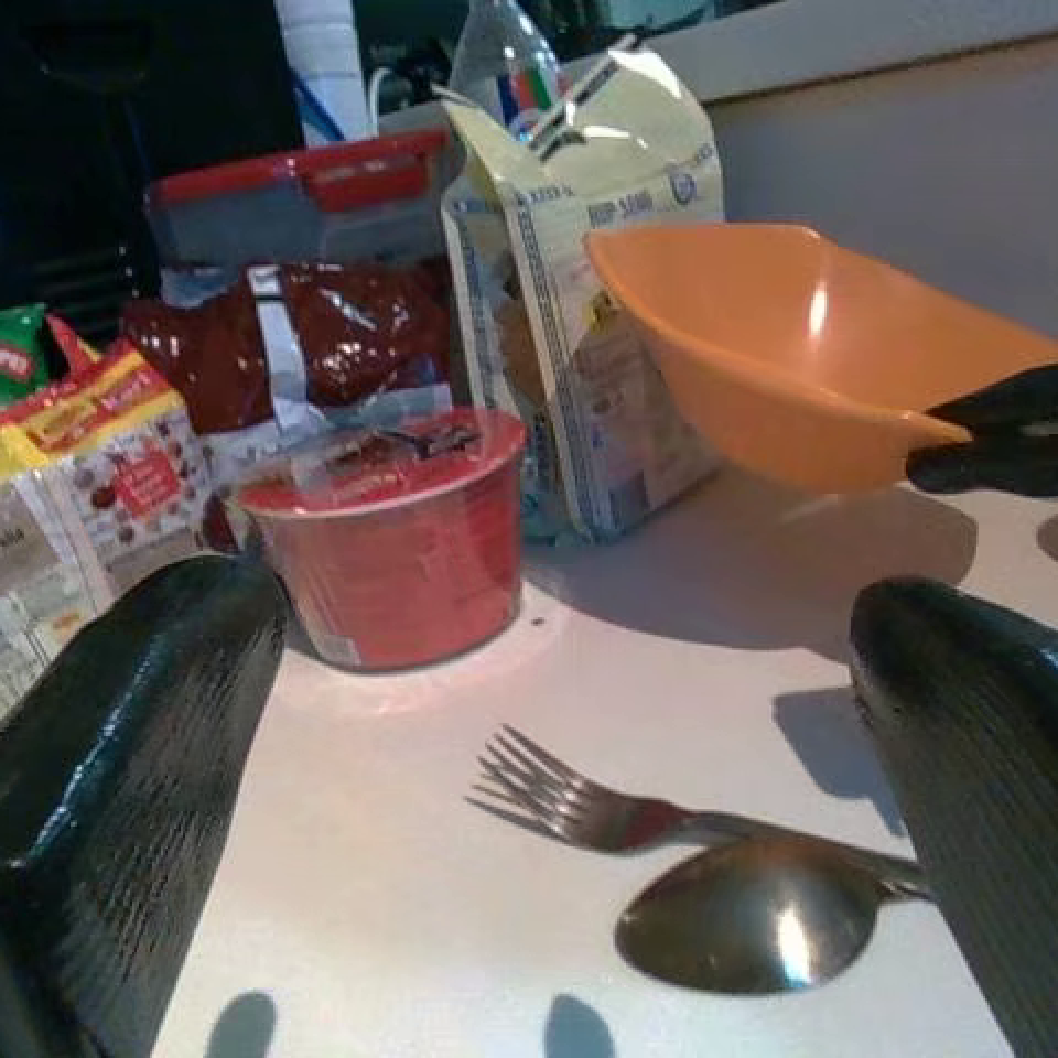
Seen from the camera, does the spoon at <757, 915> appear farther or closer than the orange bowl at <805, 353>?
closer
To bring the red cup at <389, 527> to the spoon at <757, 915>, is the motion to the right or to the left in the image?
right
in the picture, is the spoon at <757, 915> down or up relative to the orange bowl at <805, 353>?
down
